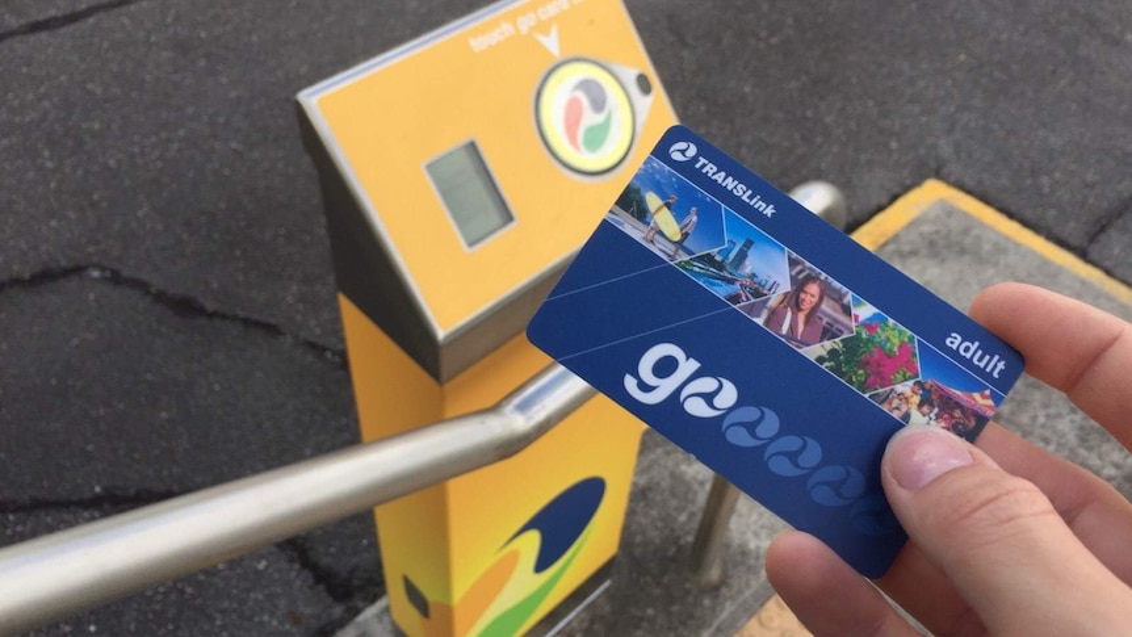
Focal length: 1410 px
The real-world distance between the blue go card @ (767, 343) and the surface at (174, 526) is approximately twelve centimetres.
The distance between the camera and the blue go card @ (767, 343) comes out to twenty-eight centimetres.
The camera is separated from the surface at (481, 244) by thirty-four centimetres.
From the viewpoint of this photo, the surface at (174, 526) is twenty-seven centimetres away.
The scene depth at the surface at (500, 225) is thirty-five centimetres.
Judging by eye, the surface at (960, 543) is twenty-eight centimetres from the camera.
